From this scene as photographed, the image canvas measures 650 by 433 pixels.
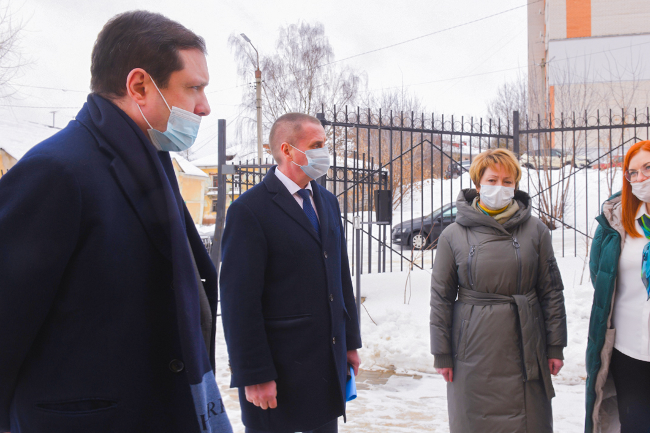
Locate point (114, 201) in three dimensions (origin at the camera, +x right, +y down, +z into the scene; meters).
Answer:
(-0.49, -0.03, 1.21)

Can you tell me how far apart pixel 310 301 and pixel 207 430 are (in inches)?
38.3

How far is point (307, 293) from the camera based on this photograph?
2239 mm

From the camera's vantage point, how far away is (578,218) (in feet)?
45.7

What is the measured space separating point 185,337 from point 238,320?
87 centimetres

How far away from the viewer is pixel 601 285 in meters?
2.46

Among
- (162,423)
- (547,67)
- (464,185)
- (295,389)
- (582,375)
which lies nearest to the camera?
(162,423)

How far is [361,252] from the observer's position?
6.72 m

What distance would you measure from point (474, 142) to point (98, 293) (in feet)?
100

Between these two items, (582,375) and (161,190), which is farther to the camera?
(582,375)

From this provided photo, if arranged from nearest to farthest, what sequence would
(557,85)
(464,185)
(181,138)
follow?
(181,138) → (557,85) → (464,185)

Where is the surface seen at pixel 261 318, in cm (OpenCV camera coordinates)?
(-27, 43, 214)

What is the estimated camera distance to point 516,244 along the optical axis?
2.56m

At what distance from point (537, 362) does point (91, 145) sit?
218 centimetres

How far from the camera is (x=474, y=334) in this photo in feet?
8.22

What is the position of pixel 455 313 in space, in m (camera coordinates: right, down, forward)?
(0.70, 0.52, 2.64)

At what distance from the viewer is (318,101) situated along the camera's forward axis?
27002mm

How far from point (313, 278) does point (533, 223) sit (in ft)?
4.17

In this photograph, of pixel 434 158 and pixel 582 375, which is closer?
pixel 582 375

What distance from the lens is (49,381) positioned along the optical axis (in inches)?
43.9

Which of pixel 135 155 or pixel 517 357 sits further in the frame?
pixel 517 357

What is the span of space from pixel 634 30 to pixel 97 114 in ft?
115

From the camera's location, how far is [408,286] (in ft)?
21.3
